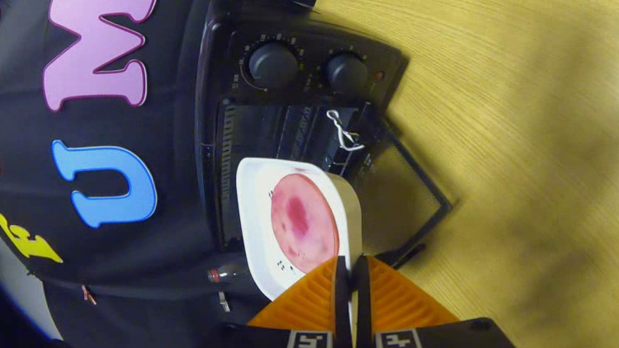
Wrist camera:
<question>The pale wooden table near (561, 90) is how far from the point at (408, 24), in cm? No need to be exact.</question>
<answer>I'd say 18 centimeters.</answer>
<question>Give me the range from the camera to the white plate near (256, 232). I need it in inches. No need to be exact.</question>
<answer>10 inches, roughly.</answer>
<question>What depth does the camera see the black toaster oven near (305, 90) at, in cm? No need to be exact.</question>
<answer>It's about 22 centimeters away.</answer>
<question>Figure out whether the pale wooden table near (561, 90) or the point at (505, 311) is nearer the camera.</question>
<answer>That would be the pale wooden table near (561, 90).</answer>
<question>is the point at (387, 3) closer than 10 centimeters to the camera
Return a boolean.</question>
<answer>False</answer>
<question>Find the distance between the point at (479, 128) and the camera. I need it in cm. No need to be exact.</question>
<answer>The point at (479, 128) sits about 19 centimeters away.</answer>
